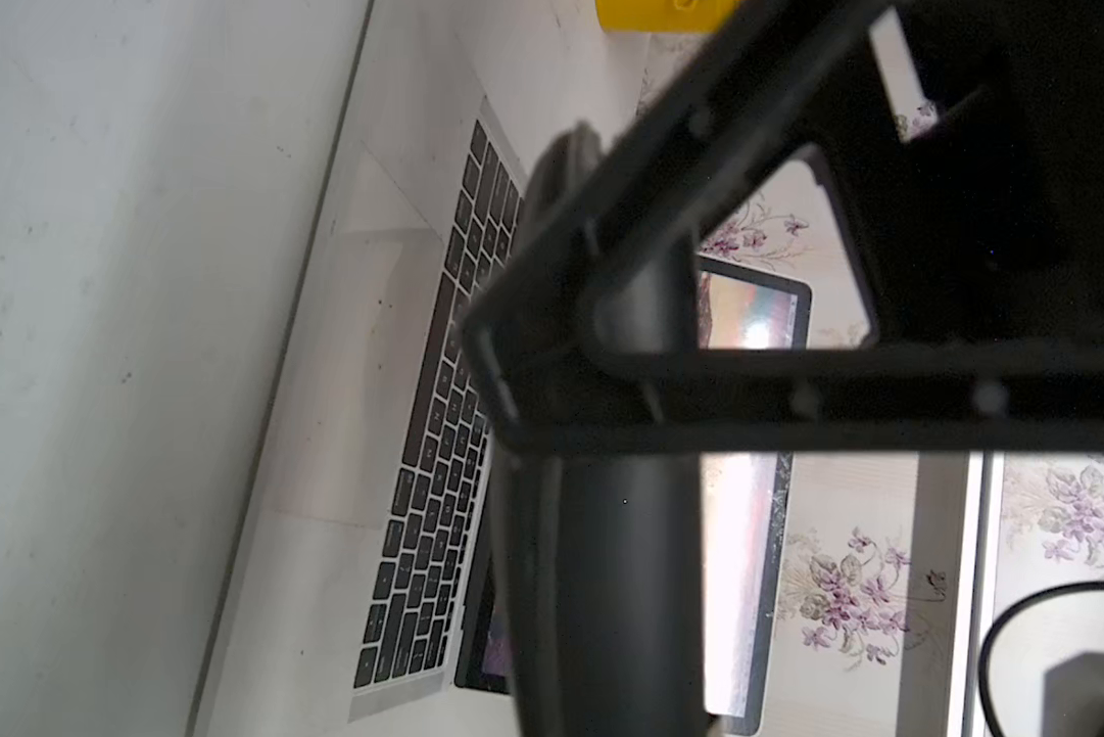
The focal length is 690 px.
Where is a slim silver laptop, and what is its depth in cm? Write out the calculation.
Position in the image: (350, 567)
Endpoints: (312, 735), (476, 76)
Span in the image = √((476 - 312)² + (735 - 76)²) = 679 px
Real span ≈ 29.9 cm
Depth = focal length · real span / span in the image = 690 · 29.9 / 679 = 30.4 cm
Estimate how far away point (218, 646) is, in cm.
22.9
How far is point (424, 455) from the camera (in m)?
0.354
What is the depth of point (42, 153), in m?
0.160
